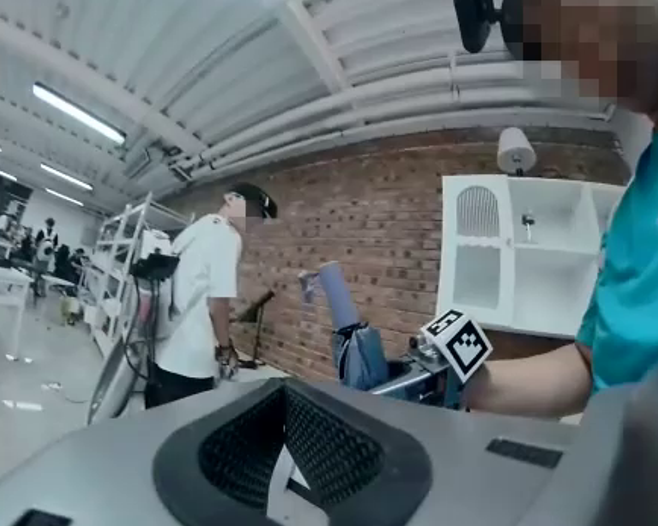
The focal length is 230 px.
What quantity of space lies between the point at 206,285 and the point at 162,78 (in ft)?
7.421

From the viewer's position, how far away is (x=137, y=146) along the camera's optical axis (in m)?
2.474

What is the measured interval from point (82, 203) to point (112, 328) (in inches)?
170.90

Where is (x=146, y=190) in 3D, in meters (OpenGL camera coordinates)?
(-3.283, 1.397, -3.266)

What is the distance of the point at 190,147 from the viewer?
2.350 metres

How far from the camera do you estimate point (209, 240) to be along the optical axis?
79.4 centimetres

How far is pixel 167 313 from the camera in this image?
0.706 m

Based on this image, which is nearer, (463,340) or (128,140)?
(463,340)

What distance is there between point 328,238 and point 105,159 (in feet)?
14.724

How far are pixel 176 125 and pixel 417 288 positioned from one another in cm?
301.0

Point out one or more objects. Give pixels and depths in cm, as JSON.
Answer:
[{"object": "umbrella", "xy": [363, 352], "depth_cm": 28.6}]

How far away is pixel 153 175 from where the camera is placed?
2741 mm

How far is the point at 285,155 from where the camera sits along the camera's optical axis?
206.0 centimetres

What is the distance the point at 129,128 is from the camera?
206.6 centimetres

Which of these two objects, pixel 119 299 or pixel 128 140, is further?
pixel 128 140

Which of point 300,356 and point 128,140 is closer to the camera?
point 300,356

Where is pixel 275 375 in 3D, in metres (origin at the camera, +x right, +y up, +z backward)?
(-0.323, -0.718, -1.330)

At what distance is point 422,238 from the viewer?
1.361m
